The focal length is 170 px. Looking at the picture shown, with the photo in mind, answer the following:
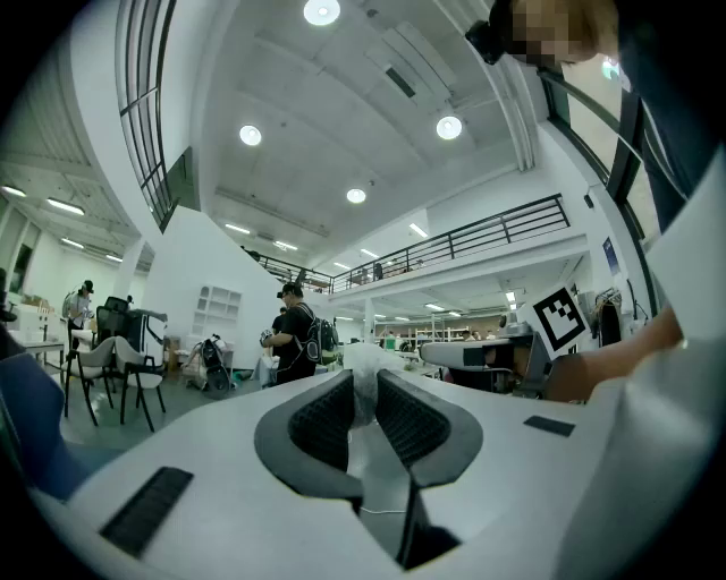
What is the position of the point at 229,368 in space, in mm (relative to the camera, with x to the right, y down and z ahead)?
(-3526, 2158, 3573)

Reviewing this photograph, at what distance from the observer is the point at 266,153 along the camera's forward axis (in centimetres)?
464.6

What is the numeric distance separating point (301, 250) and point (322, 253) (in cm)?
182.8

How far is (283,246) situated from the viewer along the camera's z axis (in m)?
10.572

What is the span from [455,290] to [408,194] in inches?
163.61

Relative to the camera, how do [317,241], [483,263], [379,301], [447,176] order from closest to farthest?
1. [483,263]
2. [447,176]
3. [379,301]
4. [317,241]

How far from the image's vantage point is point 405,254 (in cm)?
645.0

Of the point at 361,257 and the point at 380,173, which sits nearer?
the point at 380,173

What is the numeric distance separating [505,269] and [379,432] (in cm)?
419.3

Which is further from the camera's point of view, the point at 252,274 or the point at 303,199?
the point at 303,199

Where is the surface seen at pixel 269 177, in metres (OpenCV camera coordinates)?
(-3.827, -4.439, 5.728)

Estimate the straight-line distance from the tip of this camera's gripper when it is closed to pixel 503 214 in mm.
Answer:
5655

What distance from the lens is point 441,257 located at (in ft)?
16.637

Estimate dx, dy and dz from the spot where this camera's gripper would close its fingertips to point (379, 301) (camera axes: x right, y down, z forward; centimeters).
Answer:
(62.2, 57.4, 695.0)

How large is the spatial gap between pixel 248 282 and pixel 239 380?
2.747 meters

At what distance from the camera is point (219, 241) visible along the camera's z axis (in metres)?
4.025

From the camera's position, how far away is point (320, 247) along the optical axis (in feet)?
36.426

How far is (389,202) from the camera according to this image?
697.7cm

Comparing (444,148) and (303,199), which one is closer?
(444,148)

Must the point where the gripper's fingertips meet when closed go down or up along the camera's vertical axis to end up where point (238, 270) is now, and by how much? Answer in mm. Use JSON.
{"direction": "up", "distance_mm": 544}

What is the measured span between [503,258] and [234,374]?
723.2cm

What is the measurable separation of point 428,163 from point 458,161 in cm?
110.4

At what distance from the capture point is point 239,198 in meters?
6.526

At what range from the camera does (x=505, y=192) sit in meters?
3.863

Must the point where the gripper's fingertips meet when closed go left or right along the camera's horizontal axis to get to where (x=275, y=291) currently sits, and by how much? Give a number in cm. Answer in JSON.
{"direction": "left", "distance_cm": 296.4}

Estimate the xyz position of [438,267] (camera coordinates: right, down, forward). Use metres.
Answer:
(2.037, -0.521, 4.484)

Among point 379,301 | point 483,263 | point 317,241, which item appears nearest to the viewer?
point 483,263
